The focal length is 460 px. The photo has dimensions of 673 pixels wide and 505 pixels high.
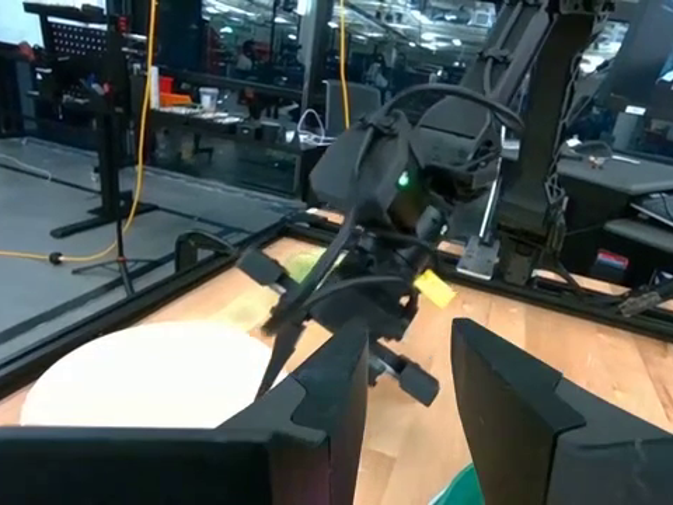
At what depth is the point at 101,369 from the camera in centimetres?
38.4

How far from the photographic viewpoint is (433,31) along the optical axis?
10.715 feet

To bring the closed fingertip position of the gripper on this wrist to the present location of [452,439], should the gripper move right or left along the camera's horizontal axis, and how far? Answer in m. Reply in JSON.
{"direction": "right", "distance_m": 0.079}

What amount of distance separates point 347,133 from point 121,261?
7.890 ft

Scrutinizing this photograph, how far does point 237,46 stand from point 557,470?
390.2 centimetres

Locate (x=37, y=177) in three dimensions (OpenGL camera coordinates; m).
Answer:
(-2.283, 0.573, -3.599)

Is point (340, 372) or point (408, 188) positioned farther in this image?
point (408, 188)

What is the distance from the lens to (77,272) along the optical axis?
92.16 inches

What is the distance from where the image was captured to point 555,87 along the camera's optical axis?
19.13 inches

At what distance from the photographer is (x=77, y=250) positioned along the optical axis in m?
2.569

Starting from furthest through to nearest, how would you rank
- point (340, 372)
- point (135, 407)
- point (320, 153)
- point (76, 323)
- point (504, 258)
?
point (320, 153) → point (504, 258) → point (76, 323) → point (135, 407) → point (340, 372)

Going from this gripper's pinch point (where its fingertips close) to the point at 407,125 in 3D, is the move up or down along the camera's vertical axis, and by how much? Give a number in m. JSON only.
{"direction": "up", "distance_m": 0.107}

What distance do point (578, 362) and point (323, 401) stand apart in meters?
0.530

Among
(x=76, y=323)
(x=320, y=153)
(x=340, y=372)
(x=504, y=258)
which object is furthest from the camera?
(x=320, y=153)

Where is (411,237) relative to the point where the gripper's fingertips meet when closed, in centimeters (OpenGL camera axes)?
(3.6, 3.1, -21.2)

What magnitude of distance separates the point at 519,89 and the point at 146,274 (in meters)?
2.341

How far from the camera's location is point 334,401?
0.065 meters

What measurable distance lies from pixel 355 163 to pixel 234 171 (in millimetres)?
3567

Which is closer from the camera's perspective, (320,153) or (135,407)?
(135,407)

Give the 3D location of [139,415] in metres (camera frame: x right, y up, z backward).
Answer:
(-0.147, -0.122, -0.346)

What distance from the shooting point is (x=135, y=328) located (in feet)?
1.386

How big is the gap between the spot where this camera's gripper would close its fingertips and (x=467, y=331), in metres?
0.018

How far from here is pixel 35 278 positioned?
2.237 metres

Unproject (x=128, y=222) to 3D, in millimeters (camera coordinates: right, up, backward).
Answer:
(-1305, 189, -2935)

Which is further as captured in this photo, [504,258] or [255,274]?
[504,258]

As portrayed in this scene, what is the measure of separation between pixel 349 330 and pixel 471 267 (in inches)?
24.10

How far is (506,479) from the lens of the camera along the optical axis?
7.2cm
